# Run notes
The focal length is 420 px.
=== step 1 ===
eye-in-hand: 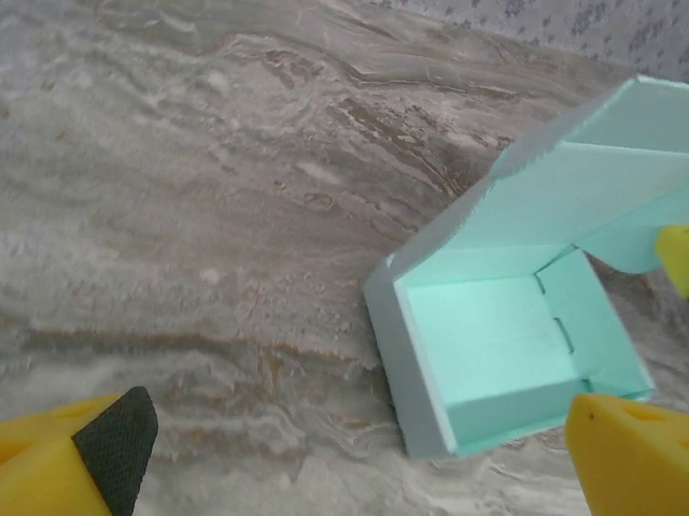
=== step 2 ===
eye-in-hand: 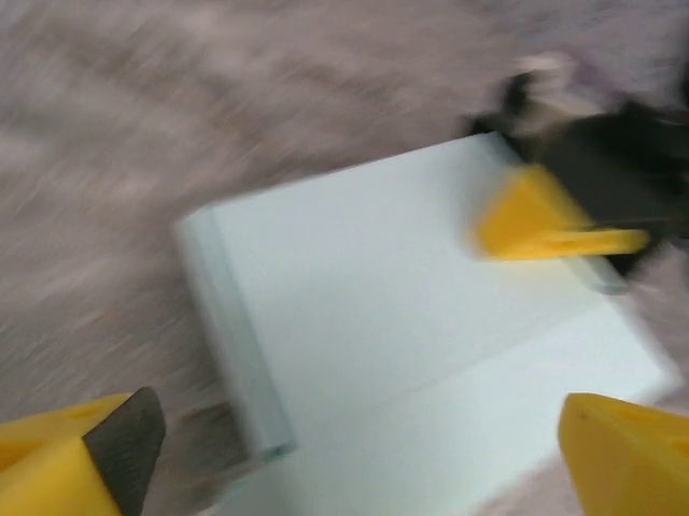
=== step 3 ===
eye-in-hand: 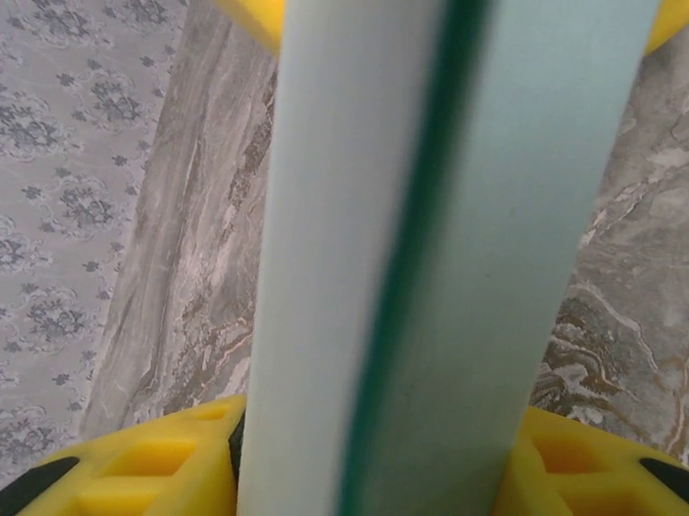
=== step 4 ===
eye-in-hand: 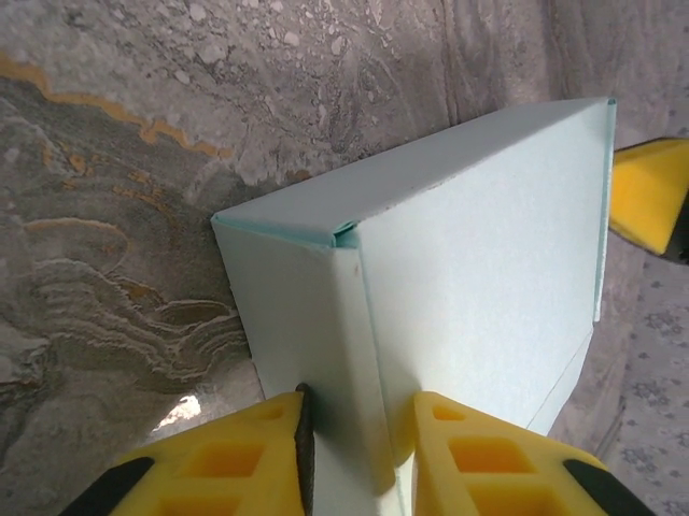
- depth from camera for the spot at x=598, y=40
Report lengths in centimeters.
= 28.2
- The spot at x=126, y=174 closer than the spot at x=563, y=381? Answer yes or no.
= yes
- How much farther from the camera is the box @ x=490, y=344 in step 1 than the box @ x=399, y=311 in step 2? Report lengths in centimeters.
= 10.8
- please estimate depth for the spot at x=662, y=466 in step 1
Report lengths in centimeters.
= 6.5
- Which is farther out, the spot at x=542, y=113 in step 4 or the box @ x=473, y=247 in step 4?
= spot at x=542, y=113 in step 4
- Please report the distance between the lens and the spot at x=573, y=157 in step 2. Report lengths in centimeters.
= 17.7
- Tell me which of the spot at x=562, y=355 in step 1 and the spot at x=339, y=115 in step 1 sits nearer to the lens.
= spot at x=562, y=355 in step 1
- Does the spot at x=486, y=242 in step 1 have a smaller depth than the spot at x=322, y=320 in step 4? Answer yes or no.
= no
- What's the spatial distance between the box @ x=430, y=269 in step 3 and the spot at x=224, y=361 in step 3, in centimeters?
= 22.8
